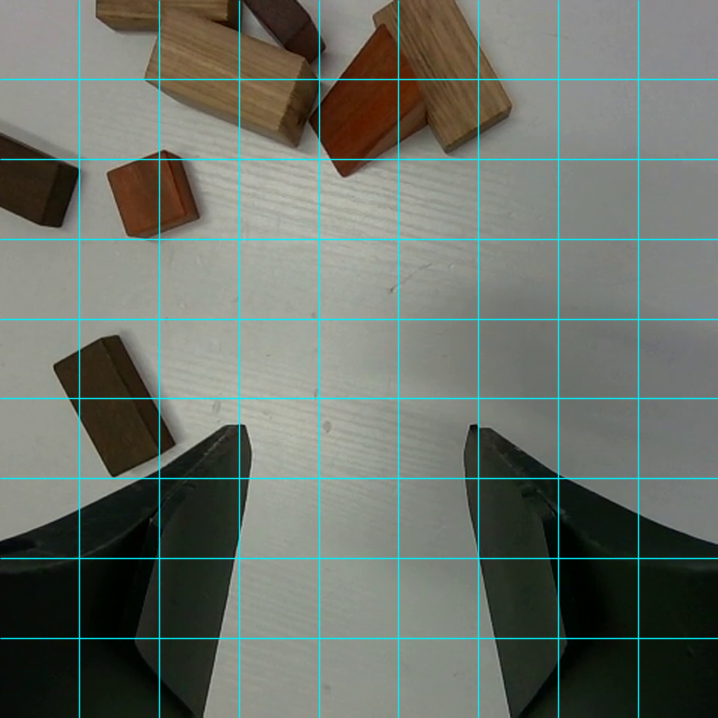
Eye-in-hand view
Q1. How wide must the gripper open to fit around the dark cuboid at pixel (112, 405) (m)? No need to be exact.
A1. Around 0.03 m

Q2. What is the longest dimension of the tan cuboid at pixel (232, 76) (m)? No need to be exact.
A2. Around 0.06 m

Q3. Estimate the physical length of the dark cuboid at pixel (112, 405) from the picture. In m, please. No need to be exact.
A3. Around 0.06 m

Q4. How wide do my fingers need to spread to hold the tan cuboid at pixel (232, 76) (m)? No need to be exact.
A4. Around 0.03 m

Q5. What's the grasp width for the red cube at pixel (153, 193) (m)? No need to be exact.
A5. Around 0.03 m

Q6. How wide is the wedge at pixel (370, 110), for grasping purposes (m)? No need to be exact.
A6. Around 0.03 m

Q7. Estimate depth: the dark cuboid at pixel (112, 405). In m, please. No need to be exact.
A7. Around 0.27 m

